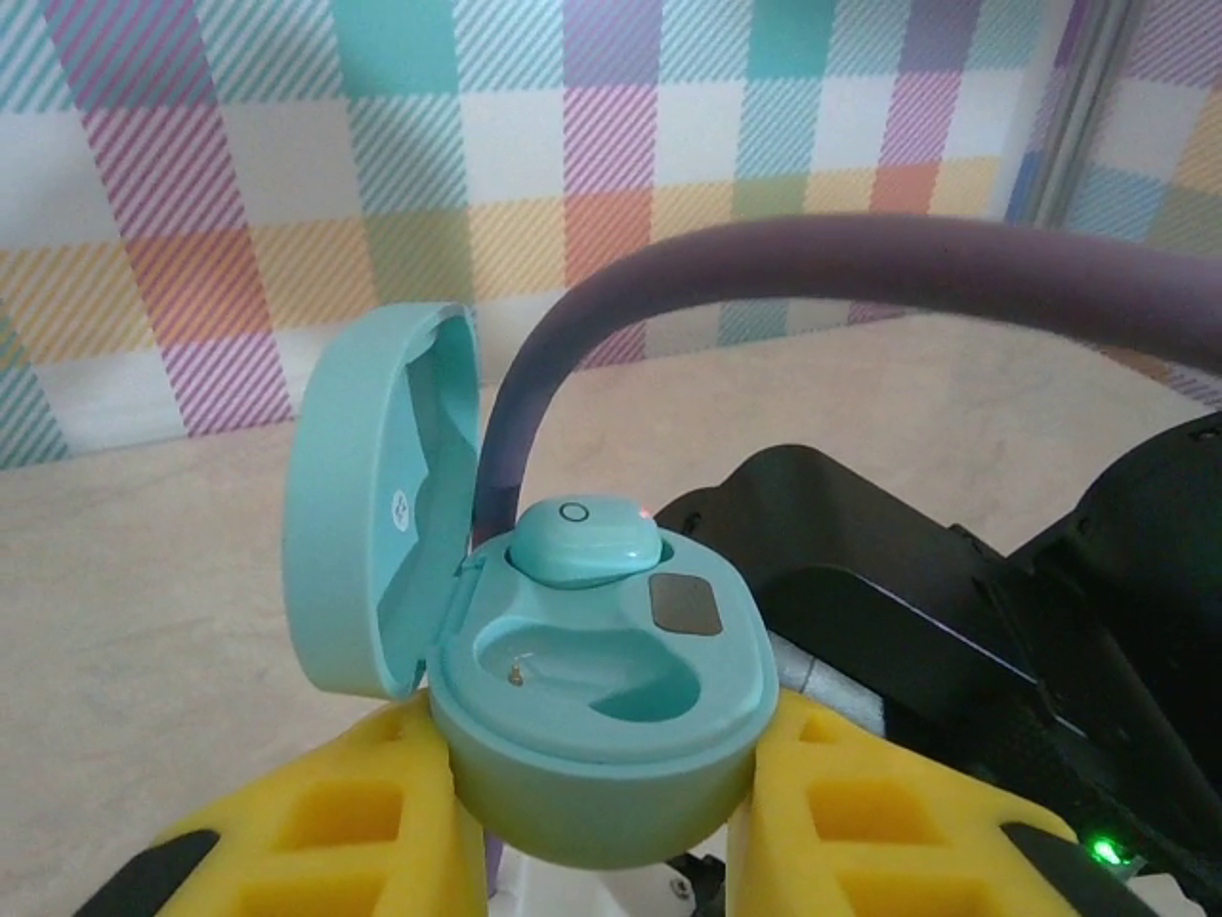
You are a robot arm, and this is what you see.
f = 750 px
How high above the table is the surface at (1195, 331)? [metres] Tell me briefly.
It's 0.333 m up.
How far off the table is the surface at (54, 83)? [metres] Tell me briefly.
It's 0.269 m up.
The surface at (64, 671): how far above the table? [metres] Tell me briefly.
It's 0.000 m up.
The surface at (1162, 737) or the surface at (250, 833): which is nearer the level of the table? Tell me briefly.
The surface at (1162, 737) is lower.
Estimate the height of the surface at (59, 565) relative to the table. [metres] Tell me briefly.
Its height is 0.000 m.
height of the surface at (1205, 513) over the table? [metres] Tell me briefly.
Its height is 0.268 m.
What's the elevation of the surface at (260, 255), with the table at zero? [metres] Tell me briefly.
Its height is 0.142 m.
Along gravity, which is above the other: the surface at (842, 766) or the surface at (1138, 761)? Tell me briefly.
It's the surface at (842, 766).
